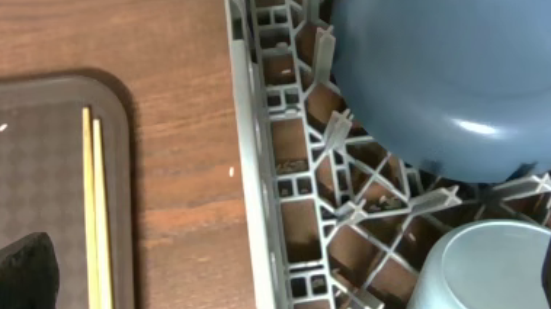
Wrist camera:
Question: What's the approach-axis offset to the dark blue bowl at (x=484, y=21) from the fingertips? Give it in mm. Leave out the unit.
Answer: 204

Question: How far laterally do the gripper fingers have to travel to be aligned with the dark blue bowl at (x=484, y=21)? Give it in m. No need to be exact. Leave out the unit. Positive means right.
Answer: 0.11

